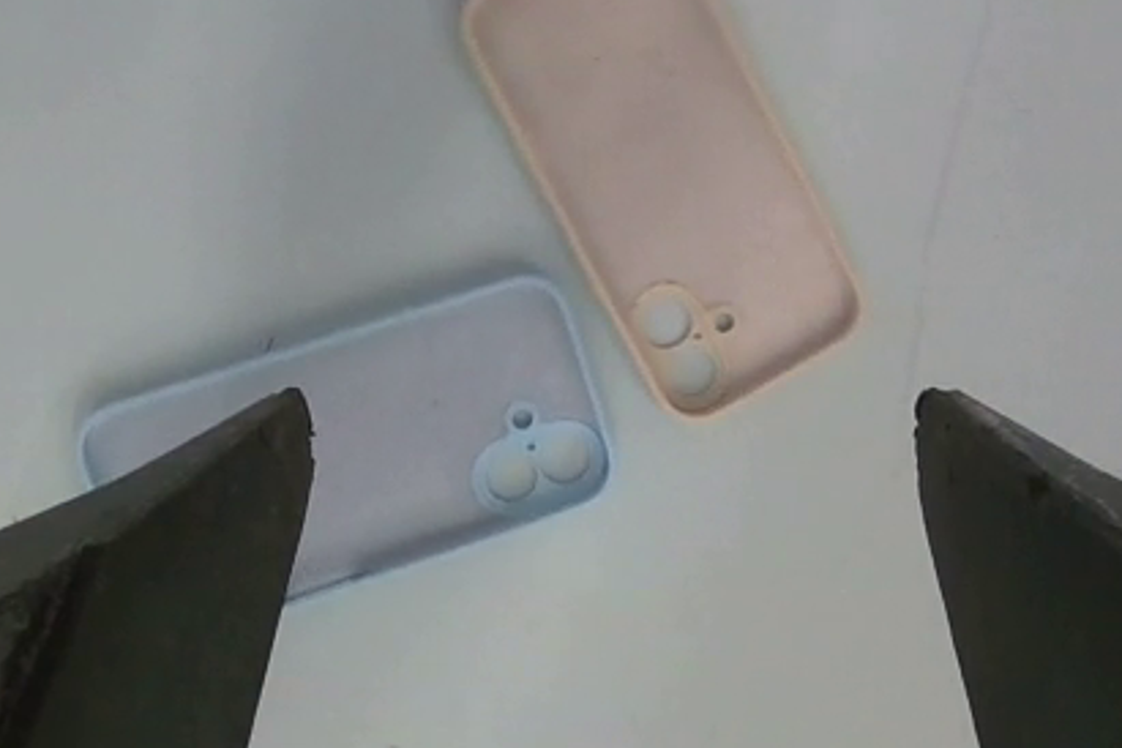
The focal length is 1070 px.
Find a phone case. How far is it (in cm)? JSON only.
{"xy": [621, 85], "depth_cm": 33.7}
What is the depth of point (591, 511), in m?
0.34
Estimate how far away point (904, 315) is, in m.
0.35
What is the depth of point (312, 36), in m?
0.33
